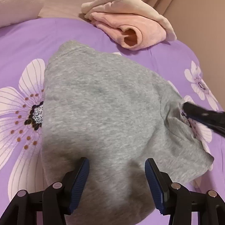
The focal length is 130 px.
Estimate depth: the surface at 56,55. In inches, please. 5.9 in.
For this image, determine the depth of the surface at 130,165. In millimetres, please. 126 mm.
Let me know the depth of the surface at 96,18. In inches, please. 11.7 in.
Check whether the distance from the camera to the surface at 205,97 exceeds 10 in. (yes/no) Yes.
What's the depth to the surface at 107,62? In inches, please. 6.8 in.
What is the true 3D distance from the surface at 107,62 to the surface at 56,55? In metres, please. 0.070 m.
